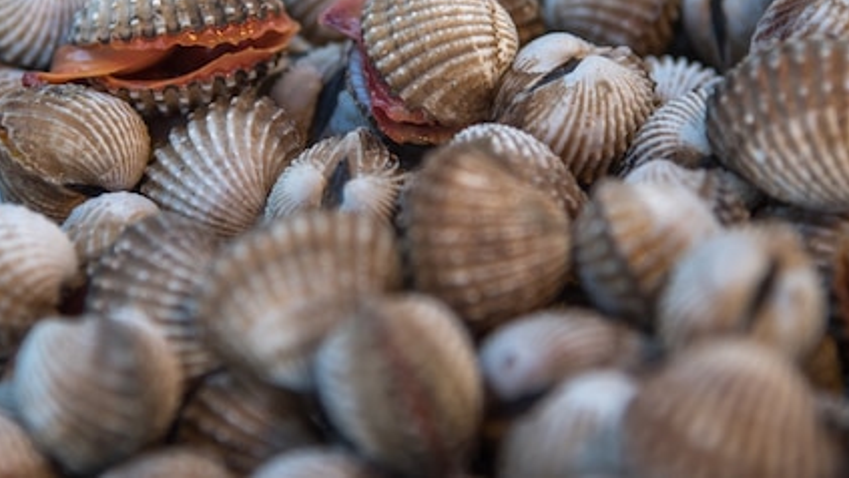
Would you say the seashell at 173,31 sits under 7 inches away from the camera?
no

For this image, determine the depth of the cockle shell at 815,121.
11.5 inches

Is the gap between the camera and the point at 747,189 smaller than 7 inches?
no

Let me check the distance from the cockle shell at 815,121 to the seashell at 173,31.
3.9 inches

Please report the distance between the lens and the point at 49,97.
12.8 inches

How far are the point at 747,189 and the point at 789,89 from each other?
0.6 inches

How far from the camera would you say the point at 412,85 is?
12.8 inches

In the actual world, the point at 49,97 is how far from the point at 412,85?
2.2 inches

